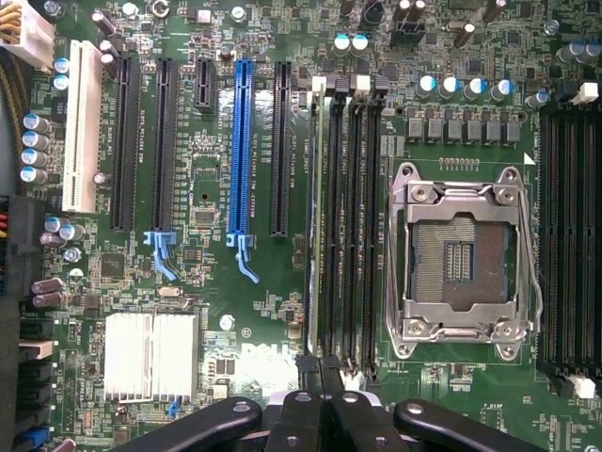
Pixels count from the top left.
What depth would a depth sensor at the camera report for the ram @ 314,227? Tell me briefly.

Looks like 19.3 centimeters.

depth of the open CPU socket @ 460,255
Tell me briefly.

The camera is 19.4 centimeters from the open CPU socket @ 460,255.

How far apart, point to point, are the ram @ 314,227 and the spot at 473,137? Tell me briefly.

That's roughly 9.6 centimeters.

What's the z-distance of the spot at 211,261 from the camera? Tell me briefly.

Its depth is about 19.5 centimeters.

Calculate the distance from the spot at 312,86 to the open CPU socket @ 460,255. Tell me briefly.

The distance is about 11.5 centimeters.

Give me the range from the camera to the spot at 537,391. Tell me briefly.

19.5 centimeters from the camera.

